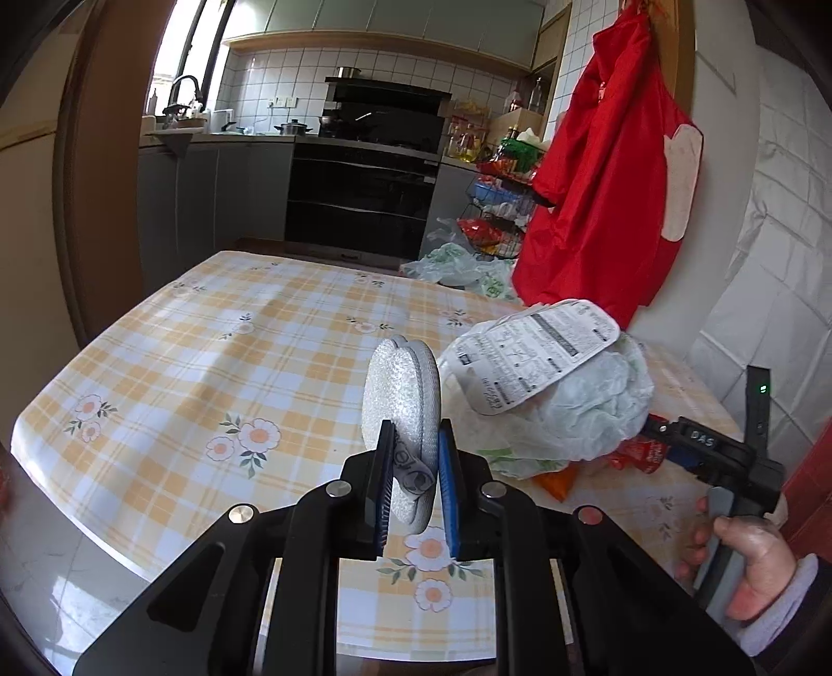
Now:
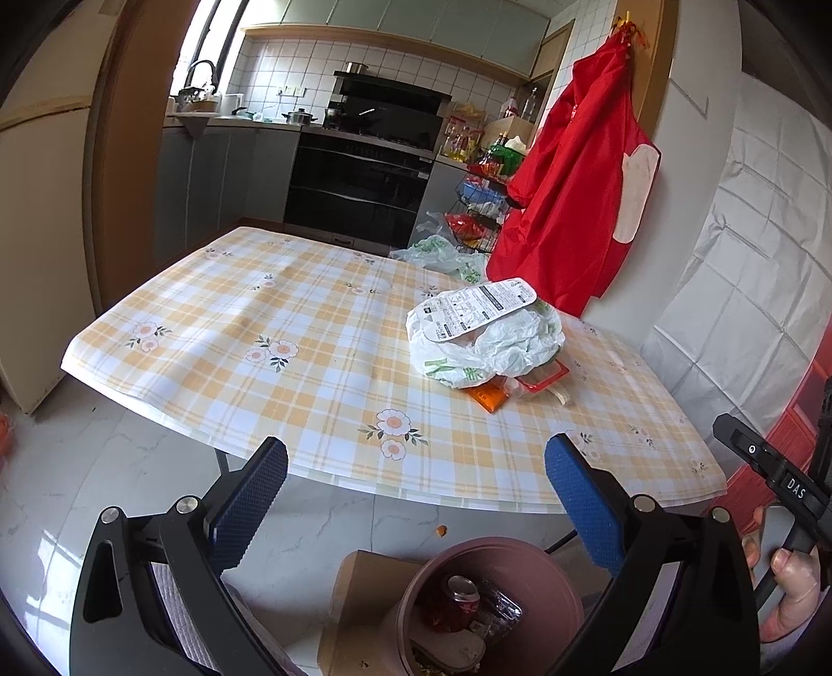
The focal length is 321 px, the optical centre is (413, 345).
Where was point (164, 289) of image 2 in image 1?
[117, 344]
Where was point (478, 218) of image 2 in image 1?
[494, 221]
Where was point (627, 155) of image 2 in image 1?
[668, 137]
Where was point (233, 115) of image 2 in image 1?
[222, 131]
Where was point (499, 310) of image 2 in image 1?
[573, 355]
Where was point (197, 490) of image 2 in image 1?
hidden
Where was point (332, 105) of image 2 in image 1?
[326, 113]
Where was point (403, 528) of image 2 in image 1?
hidden
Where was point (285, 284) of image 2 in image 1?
[267, 326]
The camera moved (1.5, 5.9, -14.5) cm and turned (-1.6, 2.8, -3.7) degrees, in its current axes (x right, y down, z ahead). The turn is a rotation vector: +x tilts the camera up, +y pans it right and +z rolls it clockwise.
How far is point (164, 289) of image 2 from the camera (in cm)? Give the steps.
Same point in image 1: (117, 344)
Lens distortion: too large to triangulate
Depth by eye ≈ 40.7 cm
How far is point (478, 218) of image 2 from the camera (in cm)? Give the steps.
Same point in image 1: (494, 221)
Lens distortion: too large to triangulate
Depth by eye ≈ 155.7 cm
